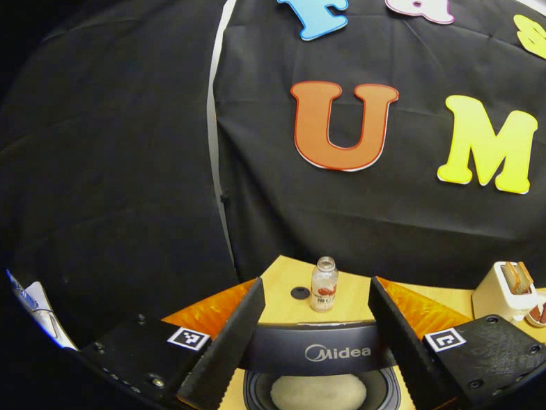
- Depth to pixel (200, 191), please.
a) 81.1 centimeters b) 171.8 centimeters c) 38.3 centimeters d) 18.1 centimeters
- a) 81.1 centimeters
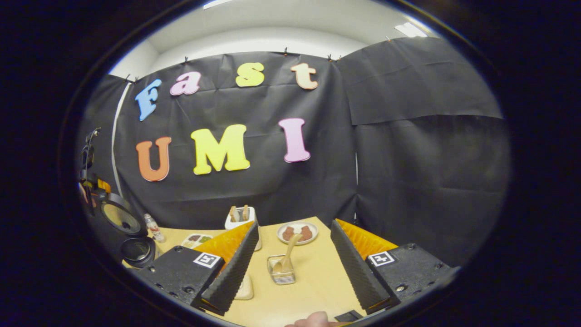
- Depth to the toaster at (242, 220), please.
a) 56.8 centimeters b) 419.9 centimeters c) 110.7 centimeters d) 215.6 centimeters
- a) 56.8 centimeters
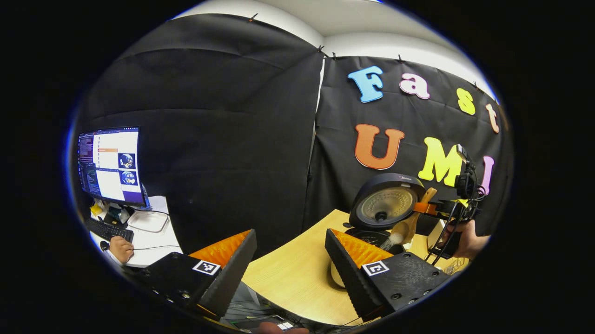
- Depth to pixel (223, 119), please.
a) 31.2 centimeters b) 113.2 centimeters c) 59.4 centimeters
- c) 59.4 centimeters
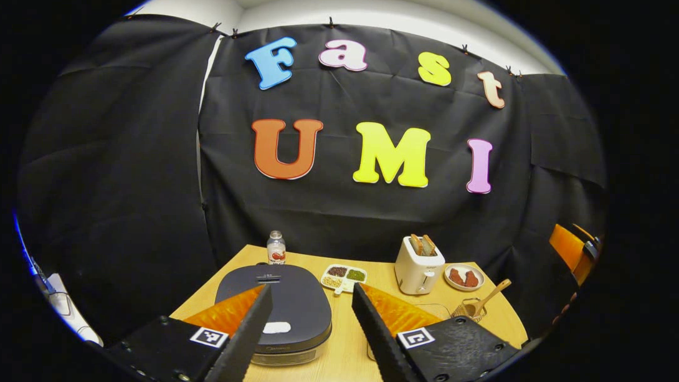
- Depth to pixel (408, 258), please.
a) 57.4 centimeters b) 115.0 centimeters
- a) 57.4 centimeters
